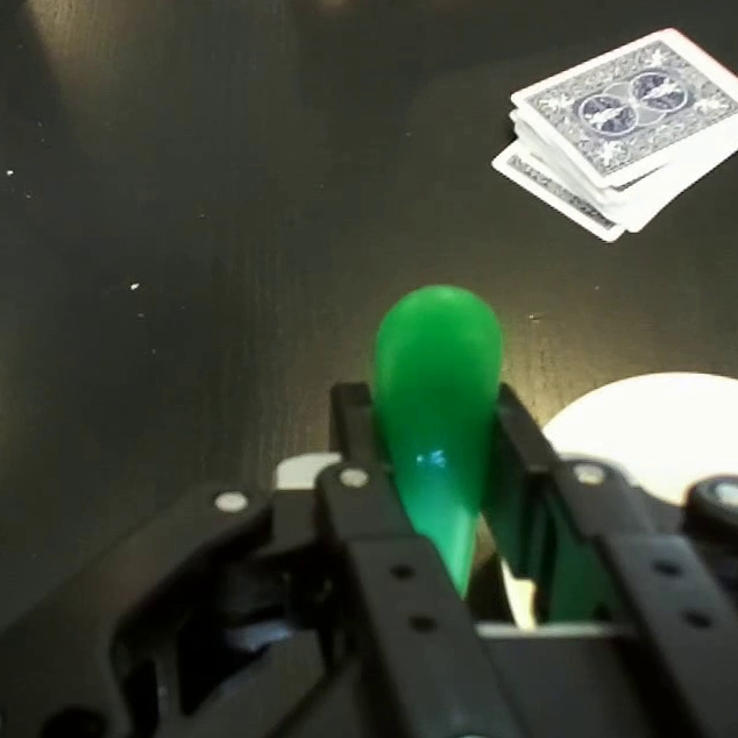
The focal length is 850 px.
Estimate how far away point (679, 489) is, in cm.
27.9
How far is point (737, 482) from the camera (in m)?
0.122
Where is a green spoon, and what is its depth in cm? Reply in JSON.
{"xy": [435, 378], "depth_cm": 14.6}
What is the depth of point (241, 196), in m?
0.373
